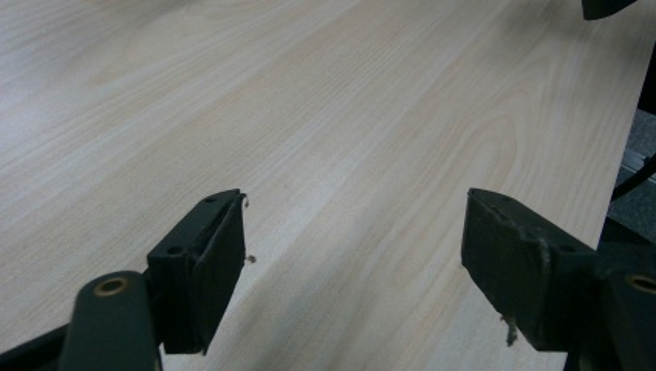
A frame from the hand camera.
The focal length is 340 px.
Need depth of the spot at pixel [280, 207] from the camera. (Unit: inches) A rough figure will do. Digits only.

6

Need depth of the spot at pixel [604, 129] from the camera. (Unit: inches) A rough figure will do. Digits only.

8

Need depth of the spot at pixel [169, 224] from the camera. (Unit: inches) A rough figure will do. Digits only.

5

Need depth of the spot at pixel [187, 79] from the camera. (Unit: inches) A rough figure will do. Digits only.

7

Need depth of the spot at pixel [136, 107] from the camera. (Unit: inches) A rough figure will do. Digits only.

6

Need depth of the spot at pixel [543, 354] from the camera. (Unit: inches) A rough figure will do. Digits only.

5

